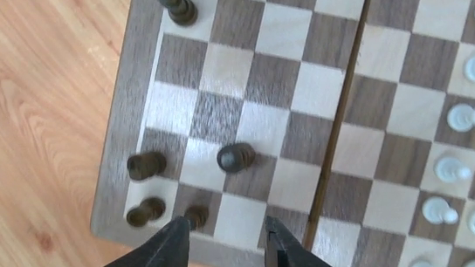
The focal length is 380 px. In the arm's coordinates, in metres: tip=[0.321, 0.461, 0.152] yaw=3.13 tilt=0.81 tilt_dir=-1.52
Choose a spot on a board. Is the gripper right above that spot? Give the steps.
Board: at (376, 235)
Where the gripper would land: (243, 197)
Offset right in the picture ~ 0.086 m
Offset up in the picture ~ -0.024 m
Picture right, in the arm's axes = (cos(yaw), sin(yaw)) = (cos(3.13), sin(3.13)) = (-1.000, 0.012)
Picture up, in the arm's axes = (-sin(yaw), cos(yaw)) = (-0.012, -1.000)
Move = offset right * picture right + offset up * picture up = 0.086 * (-1.000, 0.012) + (-0.024) * (-0.012, -1.000) = (-0.086, 0.025) m
Goal = tip + move = (0.321, 0.461) + (-0.086, 0.025) = (0.235, 0.486) m
Length of the move = sqrt((-0.086)**2 + 0.025**2) = 0.090 m
Lined up (within 0.02 m)? 0.090 >= 0.02, so no
